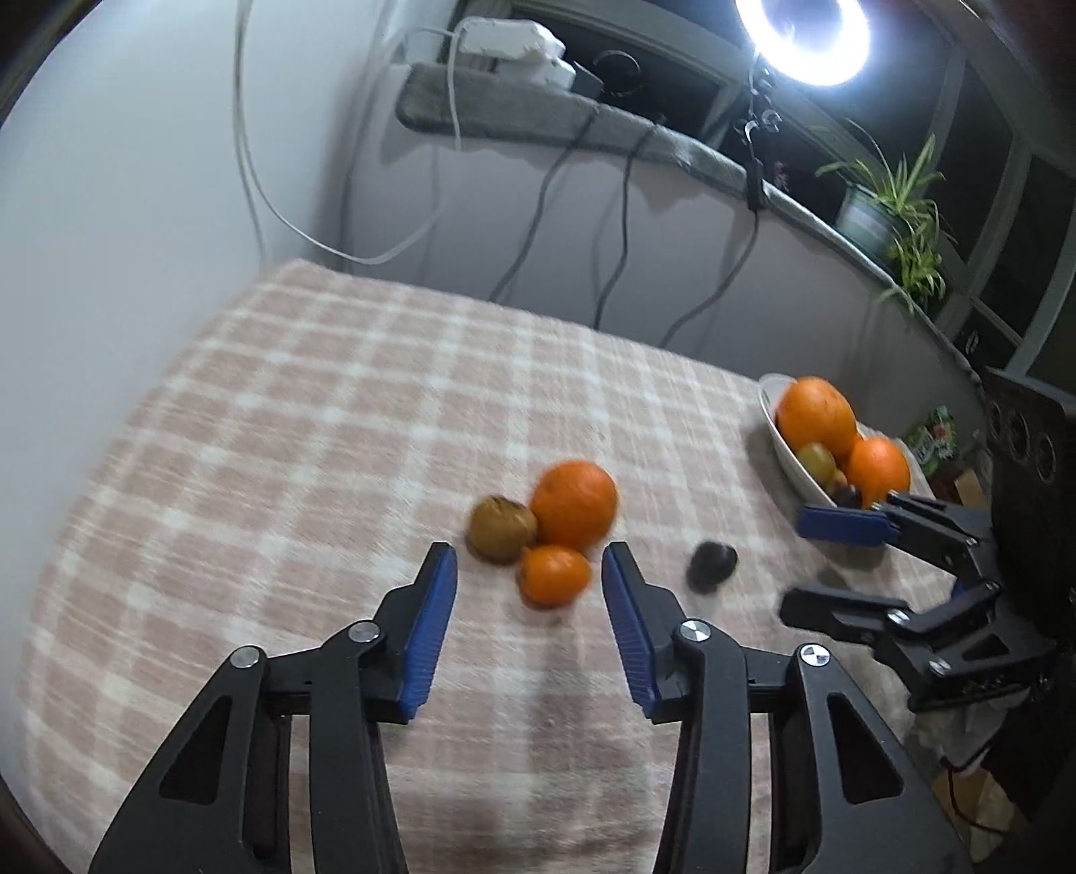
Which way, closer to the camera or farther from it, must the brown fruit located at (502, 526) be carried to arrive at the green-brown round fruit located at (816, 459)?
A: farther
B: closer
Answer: A
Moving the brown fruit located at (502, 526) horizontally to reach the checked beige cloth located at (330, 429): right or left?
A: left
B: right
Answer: A
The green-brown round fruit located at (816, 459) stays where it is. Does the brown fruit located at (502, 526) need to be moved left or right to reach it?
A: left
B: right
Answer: B
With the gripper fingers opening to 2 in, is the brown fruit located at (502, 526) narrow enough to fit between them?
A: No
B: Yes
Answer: B
